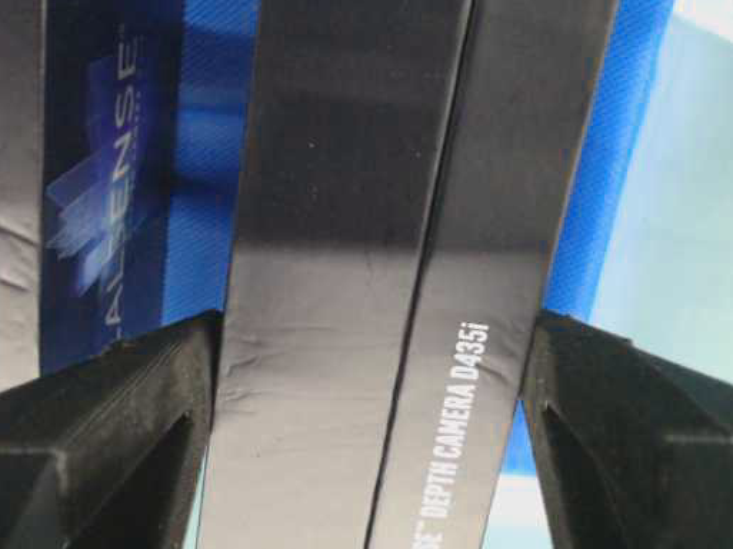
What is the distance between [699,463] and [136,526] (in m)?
0.073

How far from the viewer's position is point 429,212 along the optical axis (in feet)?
0.466

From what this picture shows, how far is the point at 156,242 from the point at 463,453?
0.374 ft

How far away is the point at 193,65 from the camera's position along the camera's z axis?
0.743 feet

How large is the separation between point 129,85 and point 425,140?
85 millimetres

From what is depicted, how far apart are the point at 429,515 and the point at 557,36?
83 millimetres

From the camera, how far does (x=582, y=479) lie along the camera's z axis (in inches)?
5.05

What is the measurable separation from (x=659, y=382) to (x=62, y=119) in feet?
0.346

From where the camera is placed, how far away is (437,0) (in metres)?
0.130

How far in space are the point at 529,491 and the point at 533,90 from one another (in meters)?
0.158

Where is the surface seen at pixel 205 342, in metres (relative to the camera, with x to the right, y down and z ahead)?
(-0.026, 0.011, 0.150)

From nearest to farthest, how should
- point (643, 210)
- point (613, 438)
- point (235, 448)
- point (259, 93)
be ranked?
point (613, 438)
point (259, 93)
point (235, 448)
point (643, 210)

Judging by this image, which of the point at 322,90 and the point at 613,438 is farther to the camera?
the point at 322,90

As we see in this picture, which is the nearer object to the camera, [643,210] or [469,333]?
[469,333]

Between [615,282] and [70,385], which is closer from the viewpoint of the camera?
[70,385]

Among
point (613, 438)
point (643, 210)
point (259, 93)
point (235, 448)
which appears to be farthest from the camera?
point (643, 210)

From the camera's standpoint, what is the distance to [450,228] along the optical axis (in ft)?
0.471

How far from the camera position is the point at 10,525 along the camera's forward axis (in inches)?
3.25

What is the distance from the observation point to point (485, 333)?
0.493ft

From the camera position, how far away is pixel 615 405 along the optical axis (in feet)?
0.366

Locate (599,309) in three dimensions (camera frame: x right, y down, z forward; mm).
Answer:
(58, 9, 230)

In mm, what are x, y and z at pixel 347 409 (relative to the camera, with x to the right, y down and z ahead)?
(-3, 22, 153)

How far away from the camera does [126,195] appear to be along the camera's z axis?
0.206 m
